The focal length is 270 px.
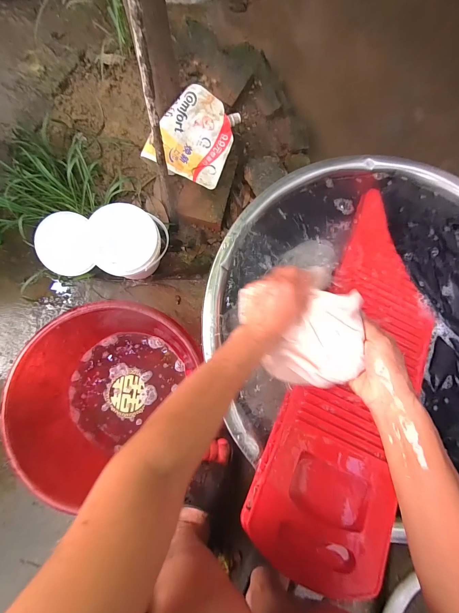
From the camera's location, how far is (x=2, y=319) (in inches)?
23.98

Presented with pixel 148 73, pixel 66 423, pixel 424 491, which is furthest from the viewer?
pixel 66 423

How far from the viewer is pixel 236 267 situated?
0.484m

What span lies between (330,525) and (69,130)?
0.948 metres

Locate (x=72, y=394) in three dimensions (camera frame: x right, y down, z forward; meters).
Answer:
(-0.339, 0.190, 0.584)

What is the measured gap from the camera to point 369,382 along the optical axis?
332 millimetres

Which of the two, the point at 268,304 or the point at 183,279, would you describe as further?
the point at 183,279

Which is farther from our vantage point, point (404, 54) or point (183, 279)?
point (404, 54)

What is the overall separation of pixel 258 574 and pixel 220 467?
180mm

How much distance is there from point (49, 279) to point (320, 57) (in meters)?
1.208

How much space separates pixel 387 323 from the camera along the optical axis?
1.565 feet

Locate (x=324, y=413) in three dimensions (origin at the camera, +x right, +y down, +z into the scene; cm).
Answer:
(14.9, 16.7, 42.5)

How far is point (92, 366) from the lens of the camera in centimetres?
59.5

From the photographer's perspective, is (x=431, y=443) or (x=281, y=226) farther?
(x=281, y=226)

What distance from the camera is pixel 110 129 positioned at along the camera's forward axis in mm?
646

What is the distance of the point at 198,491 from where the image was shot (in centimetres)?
51.3

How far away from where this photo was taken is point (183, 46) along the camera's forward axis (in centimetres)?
66.0

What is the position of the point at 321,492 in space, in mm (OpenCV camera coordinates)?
(136, 273, 397)

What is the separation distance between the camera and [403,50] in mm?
910

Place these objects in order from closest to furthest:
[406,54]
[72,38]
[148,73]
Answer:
[148,73] → [72,38] → [406,54]

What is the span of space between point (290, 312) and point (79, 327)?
0.473 m

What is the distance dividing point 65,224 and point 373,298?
0.596m

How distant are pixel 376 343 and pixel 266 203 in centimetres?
30.7
